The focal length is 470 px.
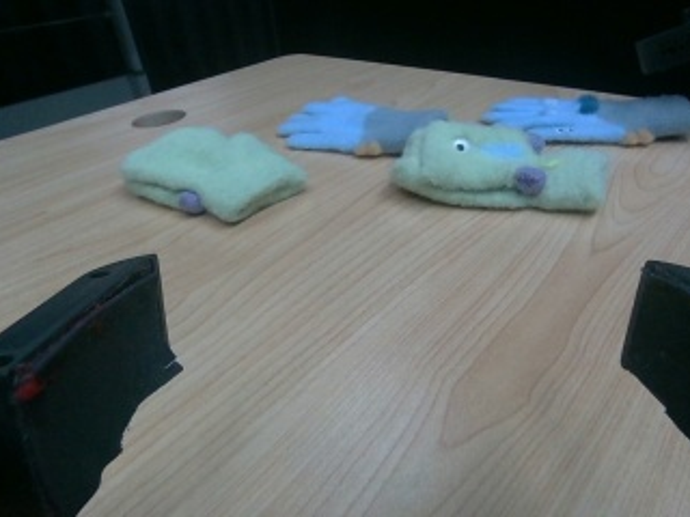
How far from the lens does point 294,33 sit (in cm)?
72.4

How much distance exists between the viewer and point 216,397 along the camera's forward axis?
0.165 meters

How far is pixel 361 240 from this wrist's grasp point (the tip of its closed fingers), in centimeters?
12.9

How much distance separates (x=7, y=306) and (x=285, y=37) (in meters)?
0.644

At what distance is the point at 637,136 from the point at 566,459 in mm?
249

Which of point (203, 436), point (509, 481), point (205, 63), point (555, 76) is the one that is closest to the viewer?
point (509, 481)

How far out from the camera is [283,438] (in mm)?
150

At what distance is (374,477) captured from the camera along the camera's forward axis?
137mm

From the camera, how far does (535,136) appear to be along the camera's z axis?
0.294 meters

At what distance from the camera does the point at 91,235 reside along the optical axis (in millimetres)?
268

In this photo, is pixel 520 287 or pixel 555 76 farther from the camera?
pixel 555 76

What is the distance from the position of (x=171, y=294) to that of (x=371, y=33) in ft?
1.746

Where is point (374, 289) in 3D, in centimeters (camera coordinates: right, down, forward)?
(1.3, 1.4, 20.8)

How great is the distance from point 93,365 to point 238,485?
87mm

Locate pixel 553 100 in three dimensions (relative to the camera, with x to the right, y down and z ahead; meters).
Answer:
(0.164, -0.125, 0.365)

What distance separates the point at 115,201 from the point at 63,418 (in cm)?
27.1

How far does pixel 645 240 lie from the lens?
0.726ft

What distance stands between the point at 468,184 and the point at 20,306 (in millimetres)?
228

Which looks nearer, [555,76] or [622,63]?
[622,63]

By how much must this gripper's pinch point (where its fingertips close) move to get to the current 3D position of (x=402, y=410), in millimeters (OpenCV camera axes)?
(8, 43, 41)

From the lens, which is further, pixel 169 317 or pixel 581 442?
pixel 169 317

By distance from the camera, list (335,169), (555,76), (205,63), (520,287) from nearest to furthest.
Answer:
(520,287) < (335,169) < (555,76) < (205,63)

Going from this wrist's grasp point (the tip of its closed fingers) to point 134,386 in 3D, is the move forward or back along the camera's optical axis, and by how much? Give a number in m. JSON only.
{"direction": "back", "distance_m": 0.035}

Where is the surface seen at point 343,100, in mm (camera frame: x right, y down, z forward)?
(-1, -135, 398)

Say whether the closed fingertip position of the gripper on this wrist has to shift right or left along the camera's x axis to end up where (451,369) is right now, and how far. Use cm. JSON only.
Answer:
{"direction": "right", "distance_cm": 2.7}

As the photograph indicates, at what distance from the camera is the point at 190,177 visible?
276 mm

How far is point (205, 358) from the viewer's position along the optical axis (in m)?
0.181
